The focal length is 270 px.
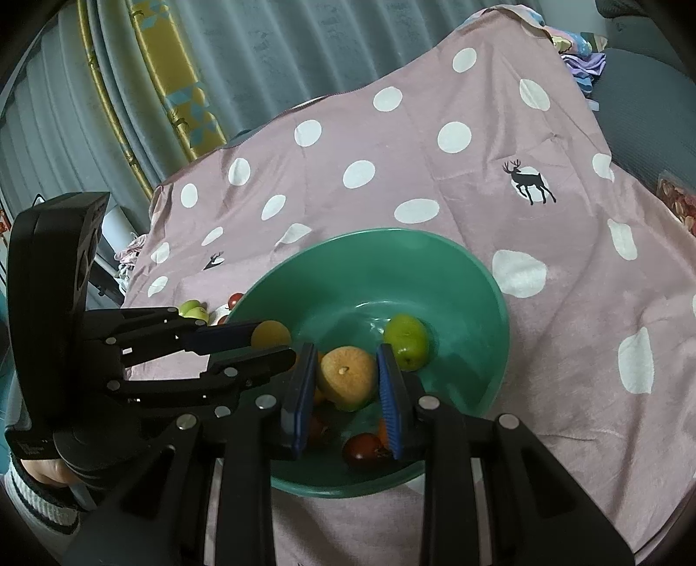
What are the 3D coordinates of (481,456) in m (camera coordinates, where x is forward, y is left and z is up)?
(0.064, -0.042, -0.054)

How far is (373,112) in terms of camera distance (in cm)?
49.2

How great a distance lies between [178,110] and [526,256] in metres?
1.235

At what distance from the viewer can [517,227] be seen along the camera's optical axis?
29.0cm

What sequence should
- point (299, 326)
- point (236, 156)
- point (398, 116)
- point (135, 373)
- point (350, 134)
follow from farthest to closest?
1. point (236, 156)
2. point (350, 134)
3. point (398, 116)
4. point (135, 373)
5. point (299, 326)

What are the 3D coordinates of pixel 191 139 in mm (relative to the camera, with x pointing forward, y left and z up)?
(846, 659, 600)

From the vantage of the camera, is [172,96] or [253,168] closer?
[253,168]

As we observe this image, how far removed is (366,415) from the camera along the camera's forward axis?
0.184 m

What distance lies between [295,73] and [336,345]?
98.7cm

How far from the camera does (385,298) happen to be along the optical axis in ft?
0.825

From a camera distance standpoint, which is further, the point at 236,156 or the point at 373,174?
the point at 236,156

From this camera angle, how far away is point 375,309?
0.255 metres

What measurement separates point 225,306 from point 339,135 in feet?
1.395

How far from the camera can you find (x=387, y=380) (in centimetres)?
9.3

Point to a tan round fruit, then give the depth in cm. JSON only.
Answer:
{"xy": [347, 379], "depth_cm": 10.1}

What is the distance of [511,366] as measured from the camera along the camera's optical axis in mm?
175

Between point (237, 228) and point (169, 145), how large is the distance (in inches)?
30.72

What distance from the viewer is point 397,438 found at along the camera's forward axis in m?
0.068
